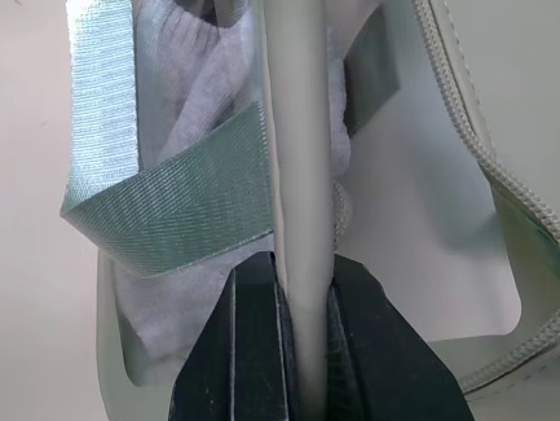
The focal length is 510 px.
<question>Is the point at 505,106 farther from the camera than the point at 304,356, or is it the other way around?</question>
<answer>point at 505,106</answer>
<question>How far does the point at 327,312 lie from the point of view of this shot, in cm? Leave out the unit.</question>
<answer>7.3</answer>
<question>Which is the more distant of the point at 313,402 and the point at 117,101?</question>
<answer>point at 117,101</answer>
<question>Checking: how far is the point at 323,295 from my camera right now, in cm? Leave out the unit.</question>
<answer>7.3</answer>
